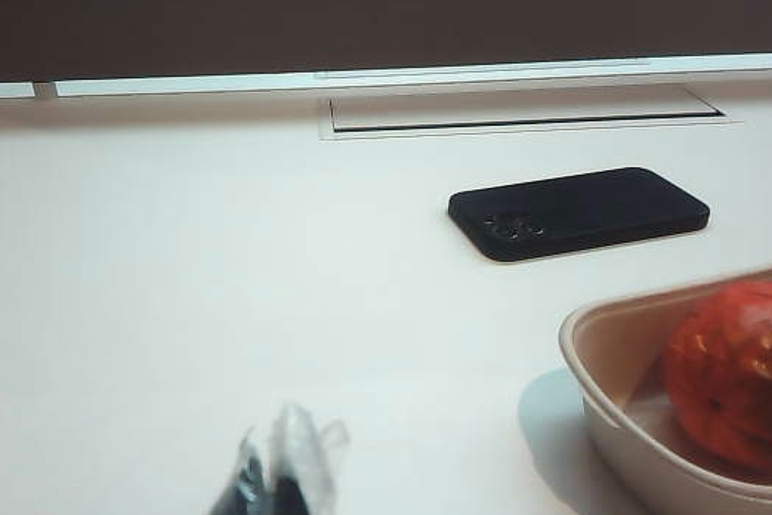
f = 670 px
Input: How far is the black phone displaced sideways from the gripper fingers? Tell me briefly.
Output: From here, 13.9 centimeters to the right.
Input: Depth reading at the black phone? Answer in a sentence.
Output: It's roughly 45.2 centimeters from the lens.
